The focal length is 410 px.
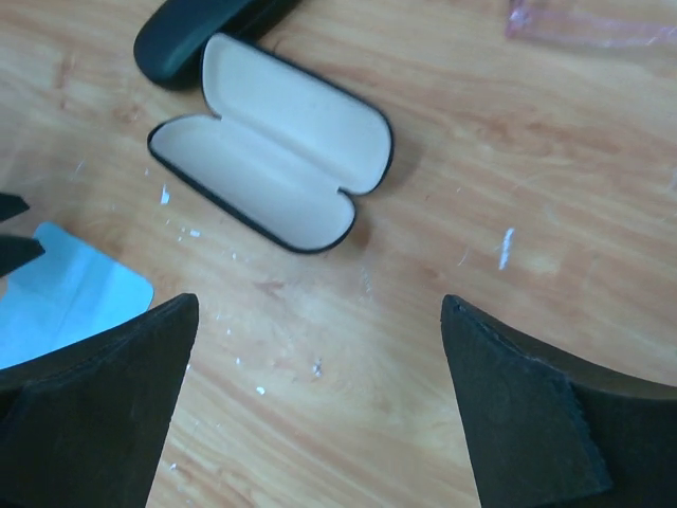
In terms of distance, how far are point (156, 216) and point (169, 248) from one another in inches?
1.16

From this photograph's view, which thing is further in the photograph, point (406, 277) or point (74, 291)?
point (74, 291)

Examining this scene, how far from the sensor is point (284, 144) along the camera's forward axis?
298mm

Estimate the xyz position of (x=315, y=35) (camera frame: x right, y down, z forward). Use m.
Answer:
(-0.015, -0.164, 0.310)

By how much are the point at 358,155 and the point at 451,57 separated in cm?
9.6

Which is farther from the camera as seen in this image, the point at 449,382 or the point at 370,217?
the point at 370,217

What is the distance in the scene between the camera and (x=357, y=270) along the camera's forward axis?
10.95 inches

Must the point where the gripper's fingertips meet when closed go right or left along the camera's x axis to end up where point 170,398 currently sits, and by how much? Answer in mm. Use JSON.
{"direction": "left", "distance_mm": 44}

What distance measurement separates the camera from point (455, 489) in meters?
0.24

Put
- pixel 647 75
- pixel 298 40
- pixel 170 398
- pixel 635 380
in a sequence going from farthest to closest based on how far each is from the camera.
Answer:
pixel 298 40 → pixel 647 75 → pixel 170 398 → pixel 635 380

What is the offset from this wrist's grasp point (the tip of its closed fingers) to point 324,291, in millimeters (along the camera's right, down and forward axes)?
(-1, 8, 133)

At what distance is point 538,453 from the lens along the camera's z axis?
0.261ft

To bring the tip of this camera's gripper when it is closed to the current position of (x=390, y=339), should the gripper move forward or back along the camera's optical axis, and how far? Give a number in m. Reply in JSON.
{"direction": "forward", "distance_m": 0.117}

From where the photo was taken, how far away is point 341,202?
275mm

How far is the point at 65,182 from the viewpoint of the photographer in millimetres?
350

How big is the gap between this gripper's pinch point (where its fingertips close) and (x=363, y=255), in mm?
133

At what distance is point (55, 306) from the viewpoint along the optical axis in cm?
33.4

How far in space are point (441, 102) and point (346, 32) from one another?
92 mm

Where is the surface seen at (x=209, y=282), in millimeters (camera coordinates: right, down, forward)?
(-93, 23, 304)

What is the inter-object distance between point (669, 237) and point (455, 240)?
12.0cm

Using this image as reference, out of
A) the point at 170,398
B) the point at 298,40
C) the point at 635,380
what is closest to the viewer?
the point at 635,380

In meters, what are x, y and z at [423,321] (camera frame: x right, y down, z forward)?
(0.056, 0.045, 0.263)

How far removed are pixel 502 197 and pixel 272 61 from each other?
184 mm

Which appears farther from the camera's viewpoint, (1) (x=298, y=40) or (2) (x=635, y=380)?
(1) (x=298, y=40)

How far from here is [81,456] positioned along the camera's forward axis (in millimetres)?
82

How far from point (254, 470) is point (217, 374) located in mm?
69

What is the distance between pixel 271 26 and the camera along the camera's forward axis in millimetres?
319
